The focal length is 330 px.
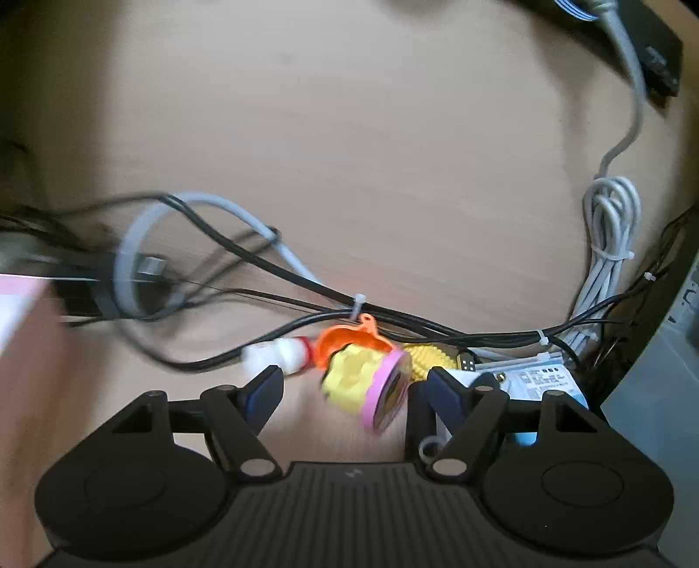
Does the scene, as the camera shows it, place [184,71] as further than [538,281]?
No

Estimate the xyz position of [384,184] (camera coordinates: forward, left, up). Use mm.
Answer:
(219, -20, 80)

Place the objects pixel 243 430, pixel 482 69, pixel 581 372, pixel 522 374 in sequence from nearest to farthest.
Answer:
pixel 243 430 → pixel 482 69 → pixel 522 374 → pixel 581 372

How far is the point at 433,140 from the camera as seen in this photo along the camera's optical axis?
0.202 metres

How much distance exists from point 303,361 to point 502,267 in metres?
0.172

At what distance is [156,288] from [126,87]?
0.174m

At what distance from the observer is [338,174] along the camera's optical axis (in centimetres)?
21.7

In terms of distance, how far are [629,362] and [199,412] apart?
28.4cm

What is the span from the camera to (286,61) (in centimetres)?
17.6

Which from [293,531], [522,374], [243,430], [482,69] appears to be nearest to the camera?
[293,531]

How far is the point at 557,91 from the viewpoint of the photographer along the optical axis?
0.171m

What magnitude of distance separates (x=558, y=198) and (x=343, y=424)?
23.3 centimetres

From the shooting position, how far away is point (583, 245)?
0.756ft

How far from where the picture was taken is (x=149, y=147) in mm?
203

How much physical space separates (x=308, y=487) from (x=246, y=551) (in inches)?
0.67

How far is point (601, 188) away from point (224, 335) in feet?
1.034

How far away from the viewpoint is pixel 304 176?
21.8cm

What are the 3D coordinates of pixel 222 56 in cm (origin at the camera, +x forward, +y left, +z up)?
(17.1, 9.5, 17.3)

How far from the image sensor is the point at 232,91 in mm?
186

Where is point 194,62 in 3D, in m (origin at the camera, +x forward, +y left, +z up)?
(0.172, 0.119, 0.174)

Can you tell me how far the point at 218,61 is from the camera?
17.3 cm

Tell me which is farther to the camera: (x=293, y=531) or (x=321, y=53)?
(x=321, y=53)

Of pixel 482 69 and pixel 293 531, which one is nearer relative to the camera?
pixel 293 531
